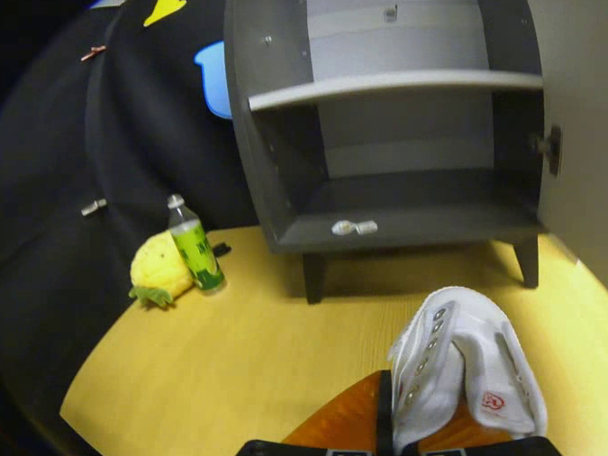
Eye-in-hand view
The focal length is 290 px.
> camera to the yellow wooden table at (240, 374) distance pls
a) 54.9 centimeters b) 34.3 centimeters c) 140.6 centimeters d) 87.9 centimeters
b)
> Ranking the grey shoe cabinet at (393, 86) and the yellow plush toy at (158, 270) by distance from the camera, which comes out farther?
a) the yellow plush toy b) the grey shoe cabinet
a)
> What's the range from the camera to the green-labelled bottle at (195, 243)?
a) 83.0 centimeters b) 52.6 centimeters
b)
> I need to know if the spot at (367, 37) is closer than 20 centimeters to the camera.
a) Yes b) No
b)
